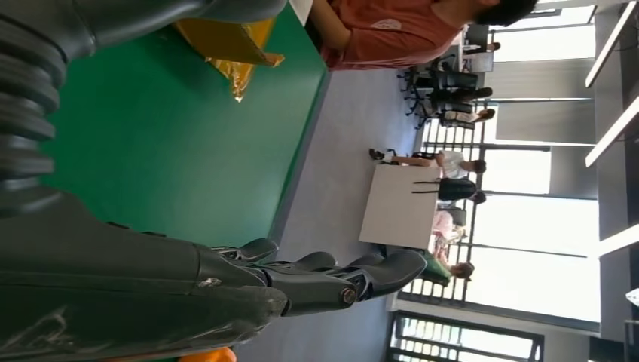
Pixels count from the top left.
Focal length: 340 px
distance camera the point at (x=415, y=23)
No need to be exact.
=> about 41 inches
What distance separates the point at (x=387, y=36) from the camera? No need to be exact.
=> about 42 inches
What's the spatial distance between the point at (x=415, y=23) and the point at (x=387, y=36)? No need to be exact.
=> about 4 inches
